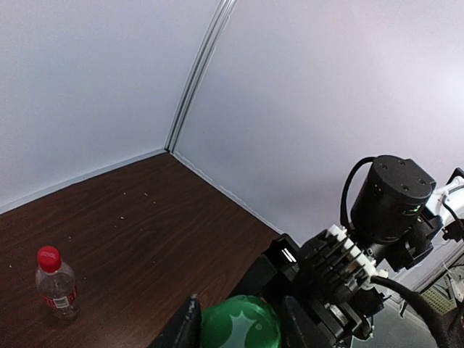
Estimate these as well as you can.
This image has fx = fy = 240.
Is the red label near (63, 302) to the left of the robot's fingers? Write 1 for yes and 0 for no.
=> 1
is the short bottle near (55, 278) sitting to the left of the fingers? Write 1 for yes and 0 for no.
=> 1
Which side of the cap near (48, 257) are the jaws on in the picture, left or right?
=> right
